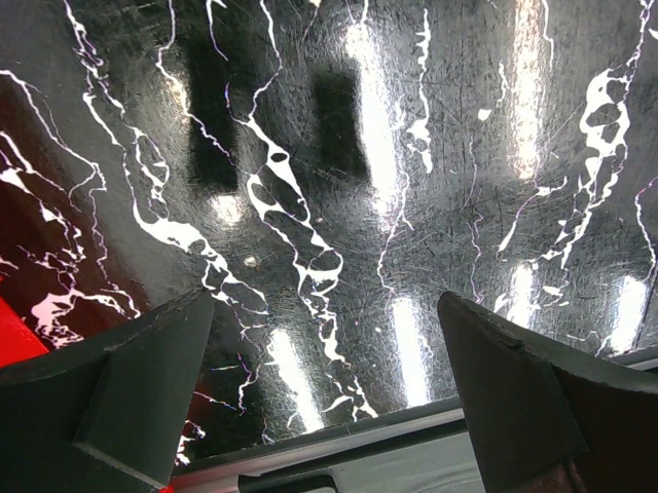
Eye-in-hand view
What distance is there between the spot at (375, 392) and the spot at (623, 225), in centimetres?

About 18.3 centimetres apart.

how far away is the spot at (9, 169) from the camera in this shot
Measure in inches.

Roughly 6.7 inches from the viewpoint.

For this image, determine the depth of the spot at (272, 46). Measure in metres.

That's 0.161 metres.

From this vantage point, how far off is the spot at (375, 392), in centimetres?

That's 27.3 centimetres.

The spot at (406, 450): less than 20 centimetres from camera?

no

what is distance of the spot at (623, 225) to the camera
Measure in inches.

Somewhere near 9.0 inches.

